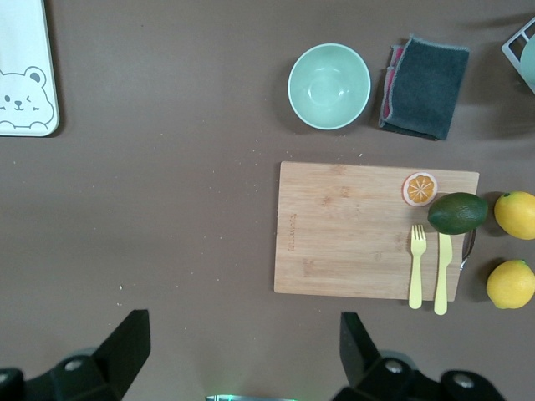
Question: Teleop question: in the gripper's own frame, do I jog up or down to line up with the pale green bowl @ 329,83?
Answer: Up

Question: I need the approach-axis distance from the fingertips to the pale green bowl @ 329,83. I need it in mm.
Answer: 363 mm

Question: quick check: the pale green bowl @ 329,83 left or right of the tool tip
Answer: Right

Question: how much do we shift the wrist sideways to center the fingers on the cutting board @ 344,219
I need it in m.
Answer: Right by 0.143 m

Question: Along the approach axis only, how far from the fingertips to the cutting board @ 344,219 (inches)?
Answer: 15.3 in

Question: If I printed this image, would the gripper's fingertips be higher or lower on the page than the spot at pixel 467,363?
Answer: Higher

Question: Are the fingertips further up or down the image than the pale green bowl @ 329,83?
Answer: Down

